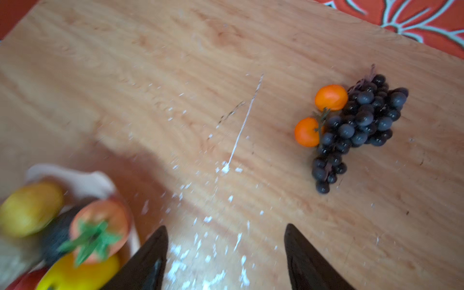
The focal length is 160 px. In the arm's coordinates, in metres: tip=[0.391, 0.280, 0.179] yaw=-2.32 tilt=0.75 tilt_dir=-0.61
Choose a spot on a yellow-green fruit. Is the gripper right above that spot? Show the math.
Yellow-green fruit: pixel (32, 206)
Where the gripper would land: (237, 204)
Gap right in the image ≈ -0.235 m
Gap up in the image ≈ 0.005 m
Image right, in the arm's axes = (cos(yaw), sin(yaw)) = (cos(-2.32), sin(-2.32)) = (-0.681, -0.732)
Image up, in the arm's axes = (-sin(yaw), cos(yaw)) = (0.732, -0.681)
Move = gap right * image right + gap up * image up = -0.235 * (-0.681, -0.732) + 0.005 * (0.732, -0.681) = (0.164, 0.169) m
New position = tip + move = (0.391, 0.280) + (0.164, 0.169) = (0.555, 0.449) m
Length of the move = sqrt(0.164^2 + 0.169^2) = 0.235 m
Lined up (within 0.02 m)? 0.235 >= 0.02, so no
